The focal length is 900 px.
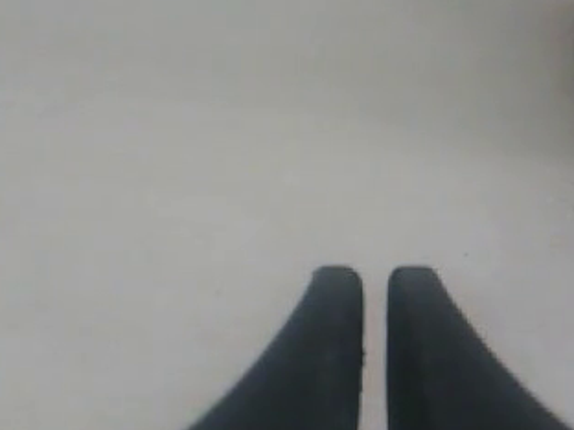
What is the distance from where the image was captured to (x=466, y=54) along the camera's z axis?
524 millimetres

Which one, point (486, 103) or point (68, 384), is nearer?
point (68, 384)

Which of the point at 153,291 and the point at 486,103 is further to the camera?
the point at 486,103

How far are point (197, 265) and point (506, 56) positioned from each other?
244 millimetres

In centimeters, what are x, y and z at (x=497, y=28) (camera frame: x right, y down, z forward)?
(13.1, -11.6, 54.9)

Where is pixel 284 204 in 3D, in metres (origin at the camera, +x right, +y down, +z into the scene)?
(-0.001, -0.005, 0.414)

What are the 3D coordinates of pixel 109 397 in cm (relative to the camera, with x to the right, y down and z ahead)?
(-6.1, 6.3, 33.6)

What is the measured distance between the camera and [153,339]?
0.356m

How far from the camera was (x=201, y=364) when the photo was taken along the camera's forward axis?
1.136 feet

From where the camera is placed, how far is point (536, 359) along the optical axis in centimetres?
34.3

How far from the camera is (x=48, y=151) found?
44.3cm

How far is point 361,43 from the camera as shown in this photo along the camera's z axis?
53.2cm

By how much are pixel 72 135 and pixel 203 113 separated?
64mm

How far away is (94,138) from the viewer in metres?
0.452

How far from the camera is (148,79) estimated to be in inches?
19.43

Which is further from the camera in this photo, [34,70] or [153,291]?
[34,70]

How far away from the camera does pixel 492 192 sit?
418mm

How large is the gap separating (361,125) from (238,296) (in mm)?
132

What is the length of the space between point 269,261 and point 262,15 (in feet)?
0.724

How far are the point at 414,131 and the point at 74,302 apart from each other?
187mm

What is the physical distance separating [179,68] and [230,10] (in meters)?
0.078
